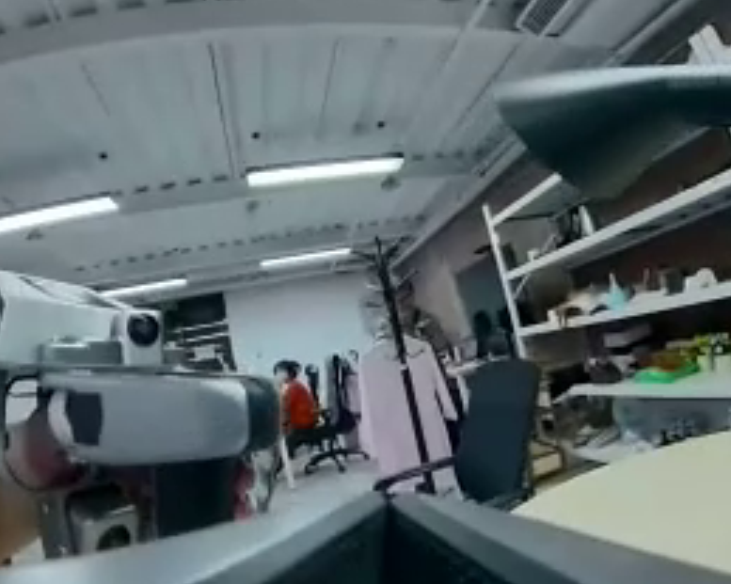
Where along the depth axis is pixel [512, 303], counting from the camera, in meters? 2.89m.
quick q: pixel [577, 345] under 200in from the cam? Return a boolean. True
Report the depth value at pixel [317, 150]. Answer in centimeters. 347cm.
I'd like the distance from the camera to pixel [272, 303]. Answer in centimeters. 493cm.
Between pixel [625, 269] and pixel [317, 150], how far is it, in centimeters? 254cm.
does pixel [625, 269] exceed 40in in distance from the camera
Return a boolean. True
